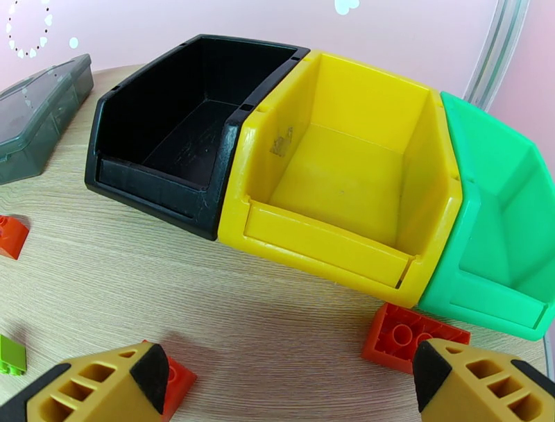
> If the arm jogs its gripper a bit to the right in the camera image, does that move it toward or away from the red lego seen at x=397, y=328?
toward
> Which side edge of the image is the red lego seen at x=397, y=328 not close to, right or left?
left
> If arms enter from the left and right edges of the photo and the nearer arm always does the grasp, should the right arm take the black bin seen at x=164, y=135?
no
